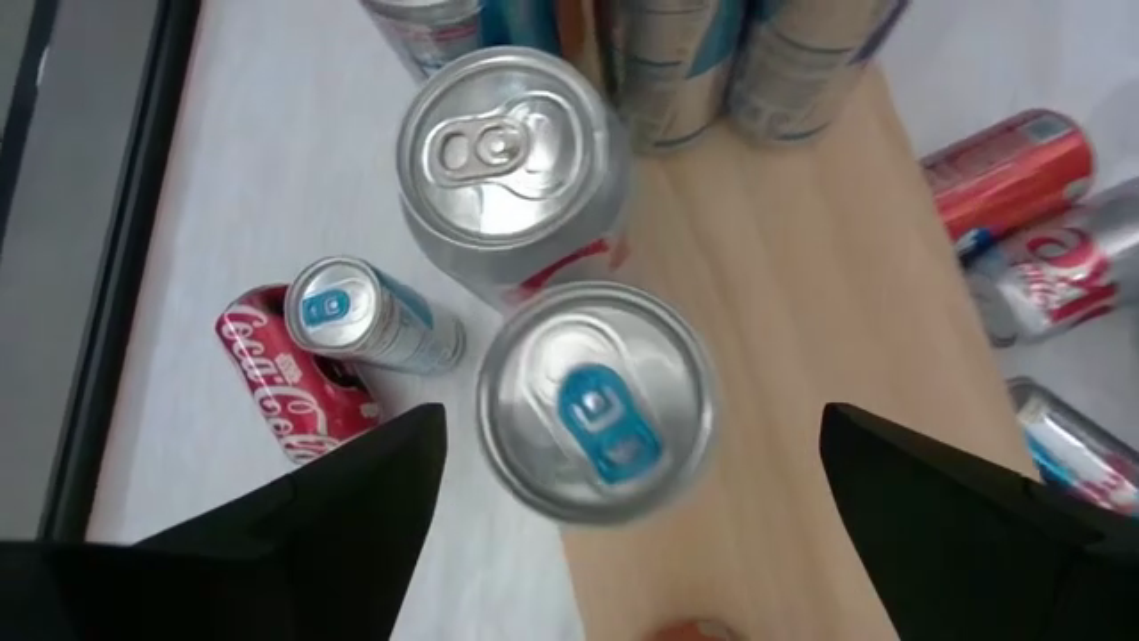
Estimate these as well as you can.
Operator: From what you can see, is the larger silver can at (595,406) too wide to fit between fingers opened to 8 centimeters? (yes/no)
Robot: no
Operator: To put the slim can at (362,319) where the larger silver can at (595,406) is, should it go right or left in the photo?
Robot: right
Operator: If the slim can at (362,319) stays put, which way does the red Coca-Cola can at (1009,177) go to reach it, right or left?
Robot: left
Operator: i need to know: does the slim can at (362,319) go farther from the camera or closer to the camera when it's moved to the larger silver can at (595,406)?
Robot: closer
Operator: The larger silver can at (595,406) doesn't move, so does the red Coca-Cola can at (1009,177) have to travel farther from the camera or closer to the camera to get to it?
Robot: closer
Operator: To head to the larger silver can at (595,406), should the red Coca-Cola can at (1009,177) move down or up in the image?
Robot: down
